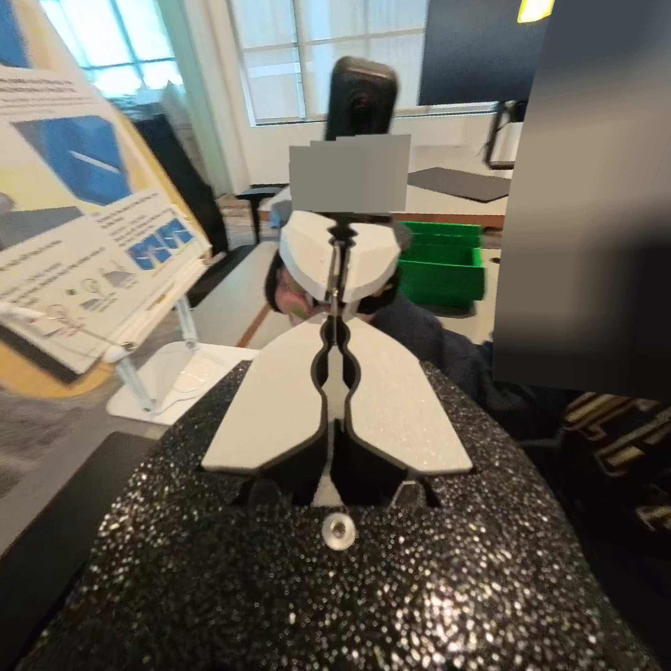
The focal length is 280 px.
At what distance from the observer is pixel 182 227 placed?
0.430 meters

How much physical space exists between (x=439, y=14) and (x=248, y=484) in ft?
9.443

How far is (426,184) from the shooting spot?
994mm

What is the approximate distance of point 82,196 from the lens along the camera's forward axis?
302 mm

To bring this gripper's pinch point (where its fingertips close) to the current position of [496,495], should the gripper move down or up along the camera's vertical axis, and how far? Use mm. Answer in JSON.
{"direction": "down", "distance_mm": 42}

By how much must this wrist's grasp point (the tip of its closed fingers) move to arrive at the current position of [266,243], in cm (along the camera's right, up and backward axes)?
(-22.2, 28.7, -76.4)

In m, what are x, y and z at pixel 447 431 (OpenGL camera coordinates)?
(0.029, -0.025, -0.072)

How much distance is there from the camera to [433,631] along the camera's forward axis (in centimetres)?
3.9

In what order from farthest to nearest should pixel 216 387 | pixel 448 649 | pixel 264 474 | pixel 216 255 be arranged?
1. pixel 216 255
2. pixel 216 387
3. pixel 264 474
4. pixel 448 649

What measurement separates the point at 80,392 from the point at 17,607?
21.6cm

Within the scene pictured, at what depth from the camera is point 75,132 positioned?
309 mm

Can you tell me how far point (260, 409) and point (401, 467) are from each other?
0.129ft

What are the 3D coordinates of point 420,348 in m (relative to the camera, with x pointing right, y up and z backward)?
(0.092, -0.015, -0.306)

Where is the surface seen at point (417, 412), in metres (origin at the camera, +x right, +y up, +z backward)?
(0.023, -0.021, -0.077)

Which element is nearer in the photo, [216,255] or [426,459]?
[426,459]

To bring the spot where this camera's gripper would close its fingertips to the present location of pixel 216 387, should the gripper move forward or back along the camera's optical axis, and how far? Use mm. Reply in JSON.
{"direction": "back", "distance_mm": 59}

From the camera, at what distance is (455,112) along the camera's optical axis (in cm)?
317.5

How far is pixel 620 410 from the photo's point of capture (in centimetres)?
23.8

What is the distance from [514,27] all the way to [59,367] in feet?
9.622

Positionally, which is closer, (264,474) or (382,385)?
(264,474)

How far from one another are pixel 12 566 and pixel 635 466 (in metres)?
0.597

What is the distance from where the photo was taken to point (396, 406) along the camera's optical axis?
79 mm

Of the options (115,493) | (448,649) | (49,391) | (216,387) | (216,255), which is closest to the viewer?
(448,649)

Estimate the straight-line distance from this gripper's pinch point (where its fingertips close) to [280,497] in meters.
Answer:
0.097

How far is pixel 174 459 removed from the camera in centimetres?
6.5

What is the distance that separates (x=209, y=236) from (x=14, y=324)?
1164 millimetres
